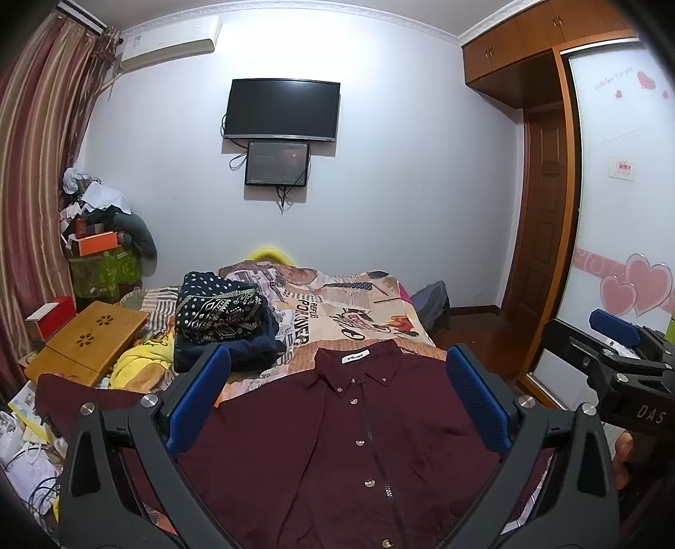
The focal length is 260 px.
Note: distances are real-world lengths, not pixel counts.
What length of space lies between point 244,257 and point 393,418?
1549 mm

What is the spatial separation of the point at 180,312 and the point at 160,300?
71.5cm

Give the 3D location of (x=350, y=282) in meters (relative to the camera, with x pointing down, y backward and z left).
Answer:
(0.042, -1.047, -0.047)

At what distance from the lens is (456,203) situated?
1853 millimetres

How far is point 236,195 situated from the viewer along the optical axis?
1547 mm

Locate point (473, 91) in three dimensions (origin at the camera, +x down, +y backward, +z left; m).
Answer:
(-1.540, -1.579, -1.147)

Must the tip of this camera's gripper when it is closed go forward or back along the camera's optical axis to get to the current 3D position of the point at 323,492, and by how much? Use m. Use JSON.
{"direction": "forward", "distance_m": 0.096}

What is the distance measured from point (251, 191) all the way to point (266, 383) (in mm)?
1373

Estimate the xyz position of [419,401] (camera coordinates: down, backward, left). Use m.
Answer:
(0.220, -0.389, -0.138)

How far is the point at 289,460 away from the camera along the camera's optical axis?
0.940 feet

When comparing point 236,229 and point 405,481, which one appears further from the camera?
point 236,229

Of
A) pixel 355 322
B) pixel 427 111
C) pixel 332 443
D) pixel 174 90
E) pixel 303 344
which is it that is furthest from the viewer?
pixel 427 111

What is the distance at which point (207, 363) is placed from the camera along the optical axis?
95 mm

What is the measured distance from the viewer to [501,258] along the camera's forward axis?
2.105m

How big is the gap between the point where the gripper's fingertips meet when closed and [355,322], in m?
0.734

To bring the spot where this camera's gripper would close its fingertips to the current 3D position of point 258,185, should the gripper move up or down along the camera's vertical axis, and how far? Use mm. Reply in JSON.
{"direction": "up", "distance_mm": 579}

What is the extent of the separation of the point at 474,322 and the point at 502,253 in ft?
2.334

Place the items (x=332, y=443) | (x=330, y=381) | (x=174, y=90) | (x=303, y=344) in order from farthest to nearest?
(x=174, y=90) → (x=303, y=344) → (x=330, y=381) → (x=332, y=443)

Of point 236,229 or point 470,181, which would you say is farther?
point 470,181

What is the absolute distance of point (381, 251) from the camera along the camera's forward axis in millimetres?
1857

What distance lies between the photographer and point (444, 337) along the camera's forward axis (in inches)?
69.73

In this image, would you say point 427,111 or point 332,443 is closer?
point 332,443

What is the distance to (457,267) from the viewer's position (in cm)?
203.0

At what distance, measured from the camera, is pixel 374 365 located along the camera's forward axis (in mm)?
510

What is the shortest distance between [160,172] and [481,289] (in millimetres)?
2800

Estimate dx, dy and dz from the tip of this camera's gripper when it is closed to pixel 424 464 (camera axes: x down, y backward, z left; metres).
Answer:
(0.223, -0.133, -0.116)

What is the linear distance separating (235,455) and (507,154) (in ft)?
8.624
